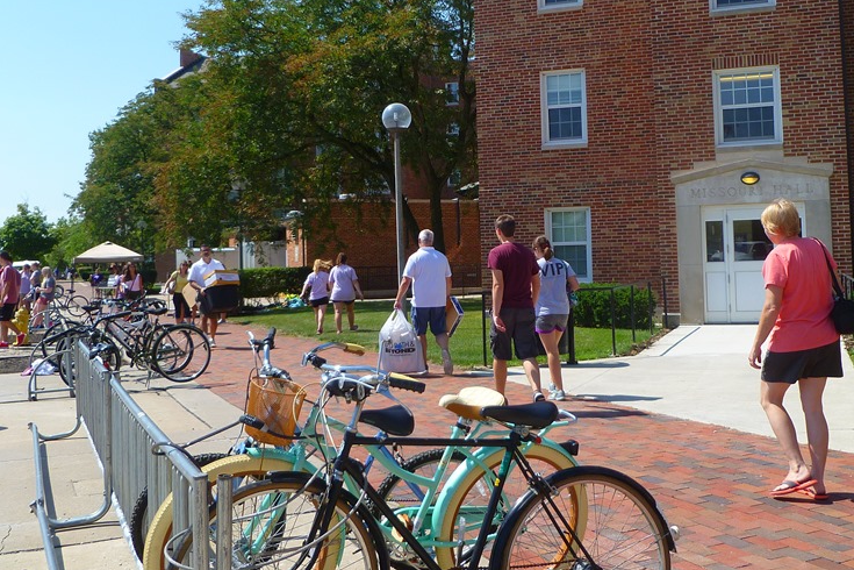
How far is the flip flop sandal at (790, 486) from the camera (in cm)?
533.0
